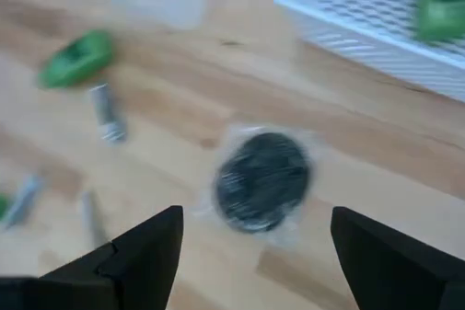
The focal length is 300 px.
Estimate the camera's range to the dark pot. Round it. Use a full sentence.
The range from the camera to the dark pot is 28 cm.
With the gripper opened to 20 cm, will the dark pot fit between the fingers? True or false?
True.
